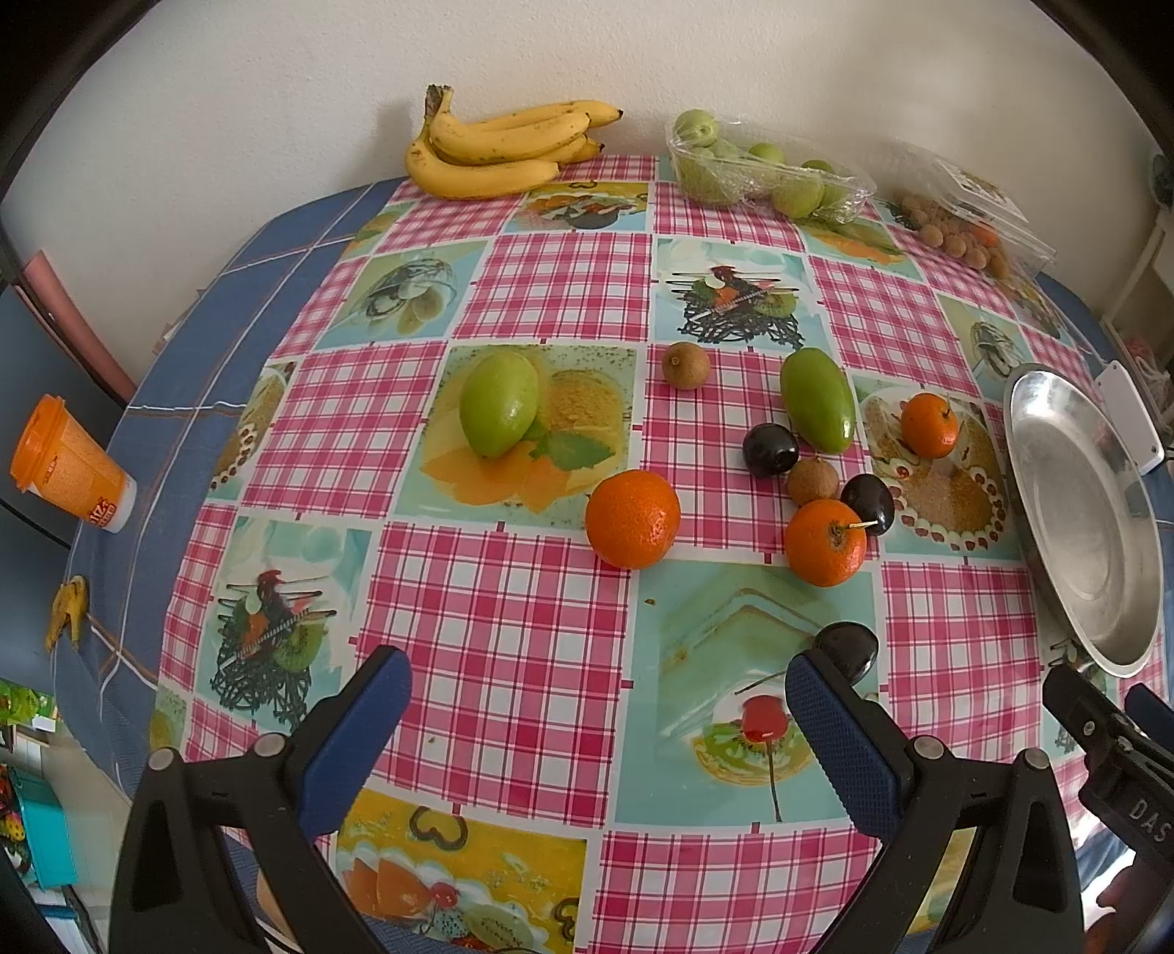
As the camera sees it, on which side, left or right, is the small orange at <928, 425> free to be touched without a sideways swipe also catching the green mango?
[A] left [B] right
B
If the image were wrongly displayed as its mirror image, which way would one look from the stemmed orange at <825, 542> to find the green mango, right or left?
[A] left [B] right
B
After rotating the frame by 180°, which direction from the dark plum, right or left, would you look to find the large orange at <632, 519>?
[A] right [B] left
A
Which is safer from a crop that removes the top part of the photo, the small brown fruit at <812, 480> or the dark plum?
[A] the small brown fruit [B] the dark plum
B
